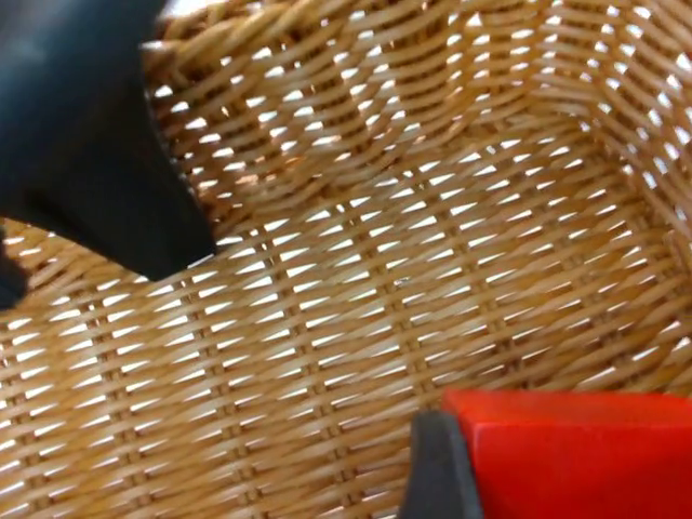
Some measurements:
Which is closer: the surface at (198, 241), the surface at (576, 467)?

The surface at (576, 467)

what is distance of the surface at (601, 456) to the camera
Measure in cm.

10.4 cm

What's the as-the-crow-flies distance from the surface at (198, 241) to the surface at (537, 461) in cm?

10.8 cm

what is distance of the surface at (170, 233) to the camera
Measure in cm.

16.8 cm

